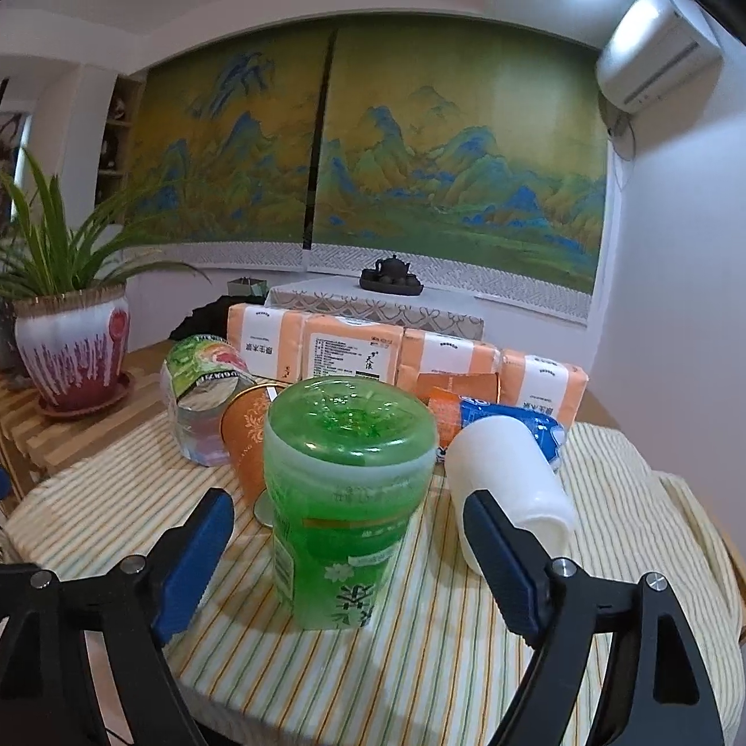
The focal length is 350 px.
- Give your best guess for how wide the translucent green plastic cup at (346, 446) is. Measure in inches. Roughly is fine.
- My estimate is 2 inches.
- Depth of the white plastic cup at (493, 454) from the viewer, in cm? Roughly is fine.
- 21 centimetres.
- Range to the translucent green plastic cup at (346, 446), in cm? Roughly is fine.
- Looks like 11 centimetres.
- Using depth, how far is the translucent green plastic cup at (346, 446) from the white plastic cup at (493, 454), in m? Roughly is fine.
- Roughly 0.14 metres.
